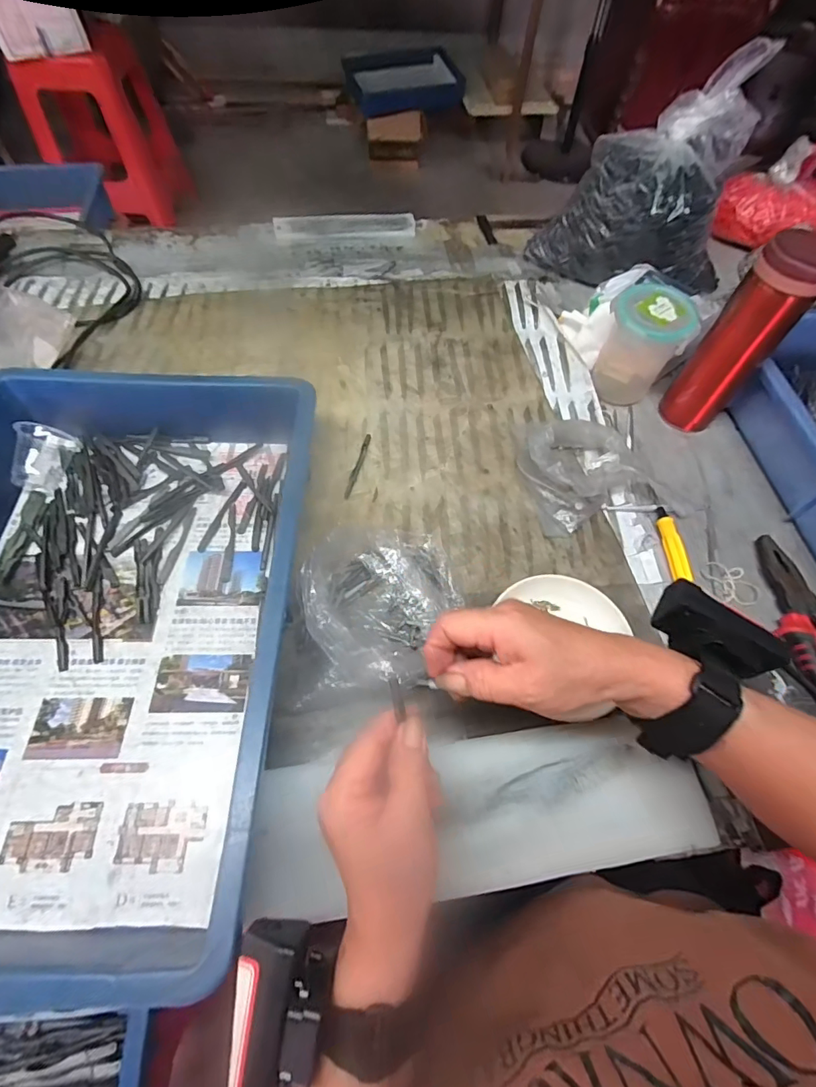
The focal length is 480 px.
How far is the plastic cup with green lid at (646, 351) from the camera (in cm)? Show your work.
Edges: (689, 297), (601, 401)
Actual size ≈ 14.7 cm
Apparent size = √((689 - 601)² + (401 - 297)²) = 136 px
Depth = focal length · actual size / apparent size = 480 · 14.7 / 136 = 51.9 cm
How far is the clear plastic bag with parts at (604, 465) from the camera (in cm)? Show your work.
Edges: (531, 497), (687, 499)
Actual size ≈ 15.9 cm
Apparent size = √((687 - 531)² + (499 - 497)²) = 156 px
Depth = focal length · actual size / apparent size = 480 · 15.9 / 156 = 48.9 cm
